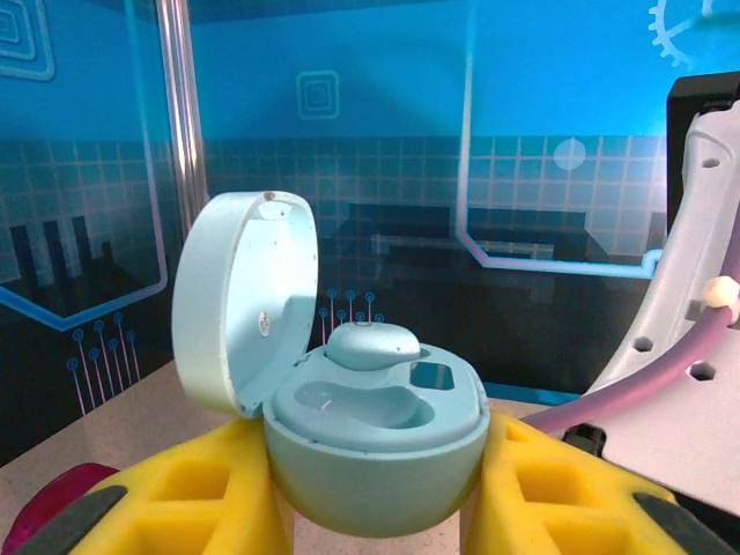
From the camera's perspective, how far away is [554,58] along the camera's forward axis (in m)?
0.636

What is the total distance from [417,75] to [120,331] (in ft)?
2.073

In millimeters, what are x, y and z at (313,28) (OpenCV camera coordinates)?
(-90, -401, 720)

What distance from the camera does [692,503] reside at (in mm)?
117

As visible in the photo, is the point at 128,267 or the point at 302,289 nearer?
the point at 302,289

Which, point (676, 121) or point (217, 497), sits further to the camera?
point (676, 121)

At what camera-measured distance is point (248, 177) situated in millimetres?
821

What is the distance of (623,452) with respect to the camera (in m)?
0.130

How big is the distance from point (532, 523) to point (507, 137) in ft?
2.263

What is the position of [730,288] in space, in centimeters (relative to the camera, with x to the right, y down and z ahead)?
(11.6, 0.4, 14.3)

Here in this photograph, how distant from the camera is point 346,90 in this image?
0.731 m

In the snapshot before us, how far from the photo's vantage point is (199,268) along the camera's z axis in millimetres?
70

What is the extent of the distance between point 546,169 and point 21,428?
817 millimetres

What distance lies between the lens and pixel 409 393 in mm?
80

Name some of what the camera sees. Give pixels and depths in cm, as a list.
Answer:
- light blue charging case (376,434): 6.6 cm

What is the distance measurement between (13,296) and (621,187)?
843mm

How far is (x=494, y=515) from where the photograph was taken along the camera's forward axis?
0.211 ft

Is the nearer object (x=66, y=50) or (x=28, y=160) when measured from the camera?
(x=28, y=160)
